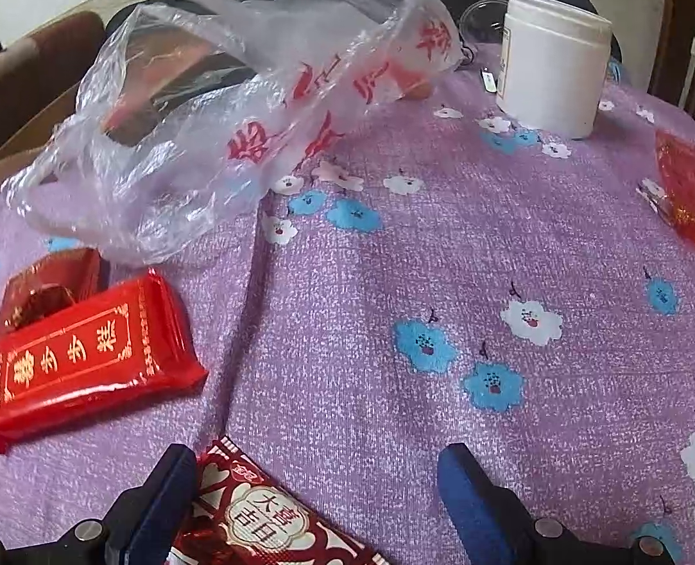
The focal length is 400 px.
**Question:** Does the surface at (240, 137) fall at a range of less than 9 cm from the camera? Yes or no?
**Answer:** No

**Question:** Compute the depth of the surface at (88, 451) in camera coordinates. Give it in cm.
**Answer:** Approximately 11.5 cm.

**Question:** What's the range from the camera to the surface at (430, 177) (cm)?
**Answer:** The camera is 20.8 cm from the surface at (430, 177).

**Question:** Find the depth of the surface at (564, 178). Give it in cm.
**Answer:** About 21.3 cm.

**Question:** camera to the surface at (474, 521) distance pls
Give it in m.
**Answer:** Somewhere near 0.079 m.

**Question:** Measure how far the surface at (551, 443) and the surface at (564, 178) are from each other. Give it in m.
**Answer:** 0.168 m or so.

